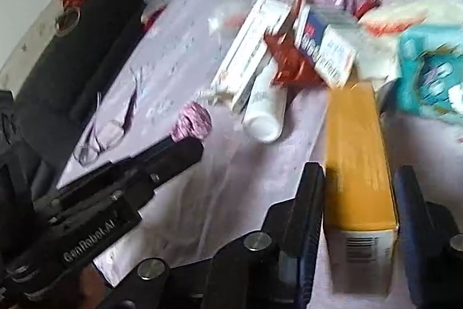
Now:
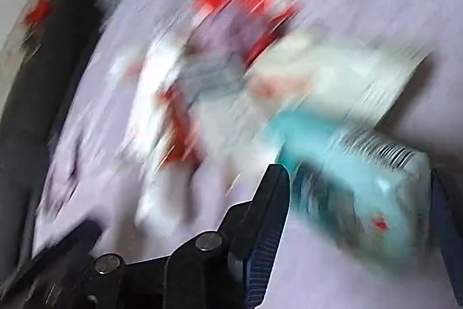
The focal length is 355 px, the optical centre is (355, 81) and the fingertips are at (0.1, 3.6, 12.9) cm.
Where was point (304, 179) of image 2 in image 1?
[429, 70]
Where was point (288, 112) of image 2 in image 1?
[416, 29]
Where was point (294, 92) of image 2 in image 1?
[408, 27]
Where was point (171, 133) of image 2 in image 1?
[281, 62]
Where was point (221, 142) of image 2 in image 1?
[346, 55]
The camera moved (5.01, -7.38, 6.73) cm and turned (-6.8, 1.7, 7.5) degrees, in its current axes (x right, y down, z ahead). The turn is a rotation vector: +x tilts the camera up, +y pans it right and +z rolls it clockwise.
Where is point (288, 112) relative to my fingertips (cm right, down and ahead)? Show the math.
In image 1: (416, 29)
Lens distortion: small
Corrected for the turn = (416, 29) rotated by (6.8, -1.7, -7.5) degrees = (396, -22)
Shift in y = -22 - 112 = -134 px
Pixels from centre = -22 - 81 = -103 px
Depth = (focal length * move down - pixels from centre * move ahead) / shift = (355 * (-7.38) - (-103) * 6.73) / (-134) = (-2619.9 - (-693.19)) / (-134) = -1926.71 / (-134) = 14.4 cm
Right of the camera = (x - centre x) * depth / focal length = (288 - 355) * 14.4 / 355 = -2.7 cm
Down from the camera = (y - centre y) * depth / focal length = (112 - 81) * 14.4 / 355 = 1.3 cm
From the fingertips = (right, down, depth) - fingertips = (-2.7, 1.3, 14.4) - (0.1, 3.6, 12.9) = (-2.8, -2.3, 1.5) cm
Is that point where the fingertips would close? no
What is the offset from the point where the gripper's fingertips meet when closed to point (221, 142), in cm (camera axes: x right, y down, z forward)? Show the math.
In image 1: (346, 55)
Lens distortion: small
Corrected for the turn = (346, 55) rotated by (6.8, -1.7, -7.5) degrees = (329, 14)
Shift in y = 14 - 142 = -128 px
Pixels from centre = 14 - 81 = -67 px
Depth = (focal length * move down - pixels from centre * move ahead) / shift = (355 * (-7.38) - (-67) * 6.73) / (-128) = (-2619.9 - (-450.91)) / (-128) = -2168.99 / (-128) = 16.9 cm
Right of the camera ≈ -6.8 cm
Down from the camera ≈ 3.1 cm
From the fingertips = (right, down, depth) - fingertips = (-6.8, 3.1, 16.9) - (0.1, 3.6, 12.9) = (-6.9, -0.5, 4.0) cm
Is that point where the fingertips would close? no
